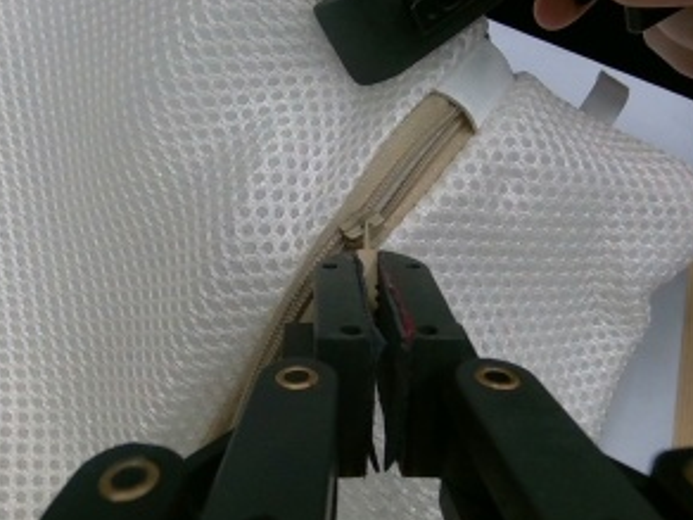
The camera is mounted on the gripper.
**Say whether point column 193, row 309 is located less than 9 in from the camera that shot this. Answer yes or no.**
yes

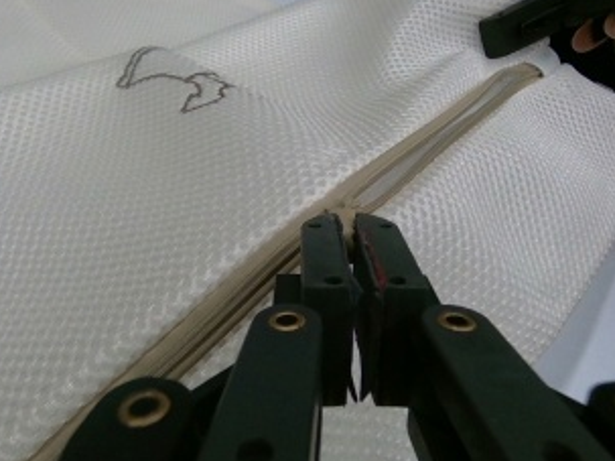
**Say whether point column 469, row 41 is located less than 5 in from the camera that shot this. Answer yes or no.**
no

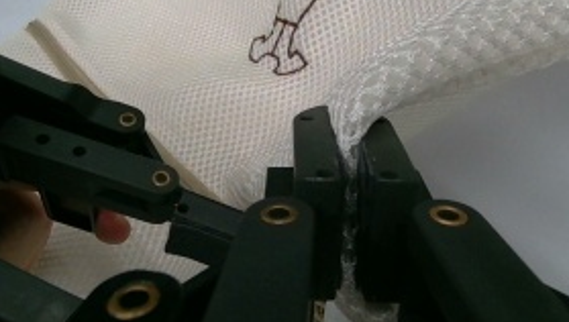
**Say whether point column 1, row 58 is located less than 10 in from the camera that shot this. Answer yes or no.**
yes

